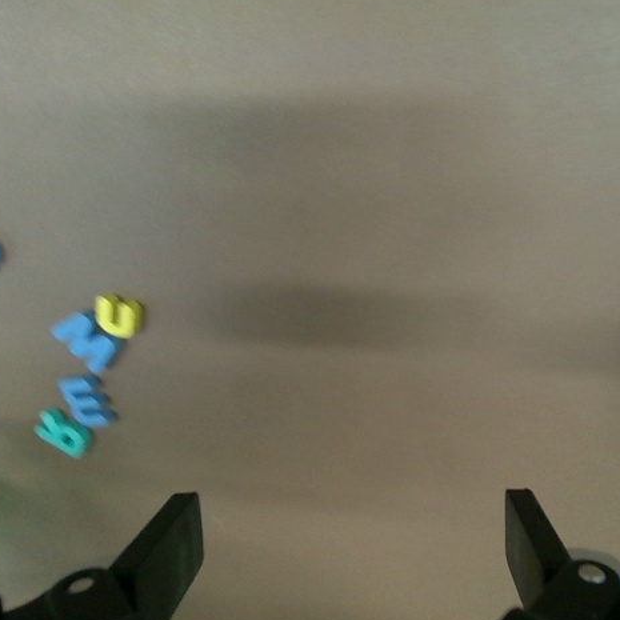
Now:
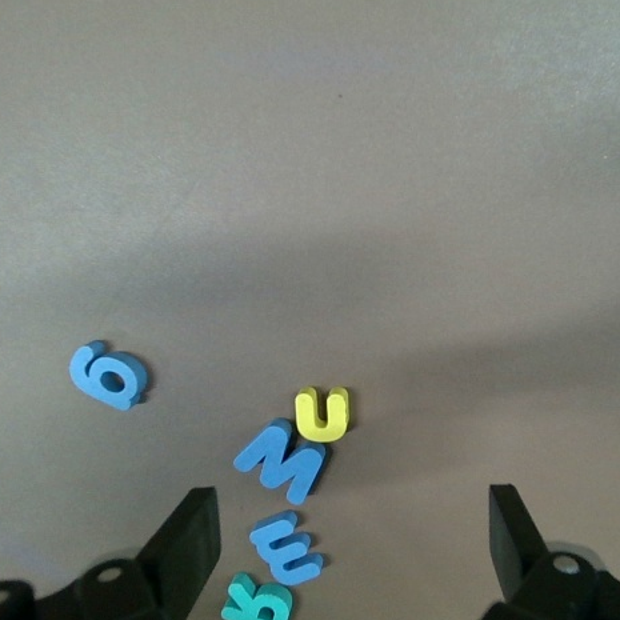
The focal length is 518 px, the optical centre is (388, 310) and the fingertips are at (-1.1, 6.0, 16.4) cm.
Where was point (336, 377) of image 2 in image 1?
[139, 290]
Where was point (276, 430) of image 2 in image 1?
[81, 316]
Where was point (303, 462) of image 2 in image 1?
[100, 344]
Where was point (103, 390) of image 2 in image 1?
out of view
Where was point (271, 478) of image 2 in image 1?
[77, 348]
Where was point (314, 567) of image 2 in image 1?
[103, 418]
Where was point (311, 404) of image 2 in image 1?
[107, 306]
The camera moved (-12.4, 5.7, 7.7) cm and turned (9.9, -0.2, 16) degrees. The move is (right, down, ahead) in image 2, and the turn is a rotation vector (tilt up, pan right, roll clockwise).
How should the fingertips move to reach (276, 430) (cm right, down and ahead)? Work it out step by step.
Same point in image 1: (81, 316)
Lens distortion: small
With the camera's turn undone = (81, 316) rotated by (-9.9, 0.2, -16) degrees = (100, 493)
Disparity in x = 100 - 276 = -176 px
Pixels from centre = 100 - 388 = -288 px
Depth = (focal length * move right - pixels from centre * move ahead) / disparity = (518 * (-12.4) - (-288) * 7.7) / (-176) = (-6423.2 - (-2217.6)) / (-176) = -4205.6 / (-176) = 23.9 cm
Right of the camera = (x - centre x) * depth / focal length = (276 - 388) * 23.9 / 518 = -5.2 cm
Down from the camera = (y - centre y) * depth / focal length = (430 - 310) * 23.9 / 518 = 5.5 cm
From the fingertips = (right, down, depth) - fingertips = (-5.2, 5.5, 23.9) - (-1.1, 6.0, 16.4) = (-4.1, -0.5, 7.5) cm
Between the fingers? no
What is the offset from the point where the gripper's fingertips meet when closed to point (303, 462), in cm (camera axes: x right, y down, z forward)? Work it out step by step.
Same point in image 1: (100, 344)
Lens distortion: small
With the camera's turn undone = (100, 344) rotated by (-9.9, 0.2, -16) degrees = (125, 517)
Disparity in x = 125 - 303 = -178 px
Pixels from centre = 125 - 388 = -263 px
Depth = (focal length * move right - pixels from centre * move ahead) / disparity = (518 * (-12.4) - (-263) * 7.7) / (-178) = (-6423.2 - (-2025.1)) / (-178) = -4398.1 / (-178) = 24.7 cm
Right of the camera = (x - centre x) * depth / focal length = (303 - 388) * 24.7 / 518 = -4.1 cm
Down from the camera = (y - centre y) * depth / focal length = (462 - 310) * 24.7 / 518 = 7.2 cm
From the fingertips = (right, down, depth) - fingertips = (-4.1, 7.2, 24.7) - (-1.1, 6.0, 16.4) = (-3.0, 1.2, 8.3) cm
Between the fingers? no
